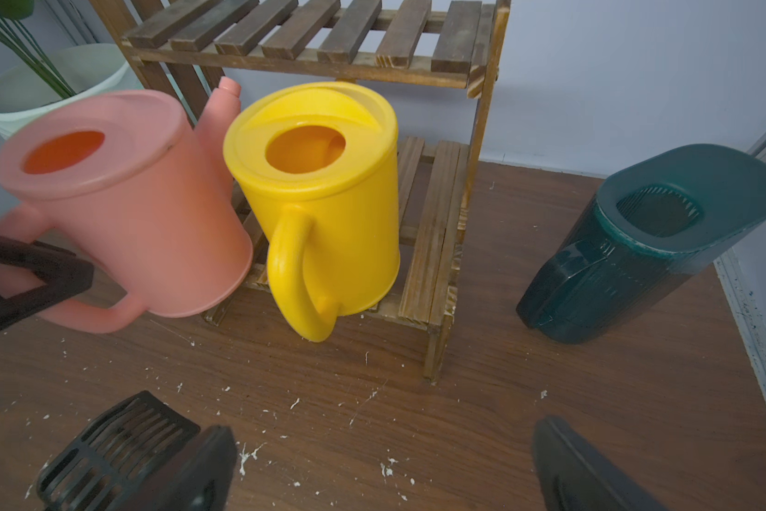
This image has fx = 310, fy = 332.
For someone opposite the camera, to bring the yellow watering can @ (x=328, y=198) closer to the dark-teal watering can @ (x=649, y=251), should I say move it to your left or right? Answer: left
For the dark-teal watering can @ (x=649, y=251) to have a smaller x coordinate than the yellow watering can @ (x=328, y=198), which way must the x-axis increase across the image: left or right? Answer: left
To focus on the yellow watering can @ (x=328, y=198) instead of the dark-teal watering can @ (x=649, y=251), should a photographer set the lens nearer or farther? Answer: nearer
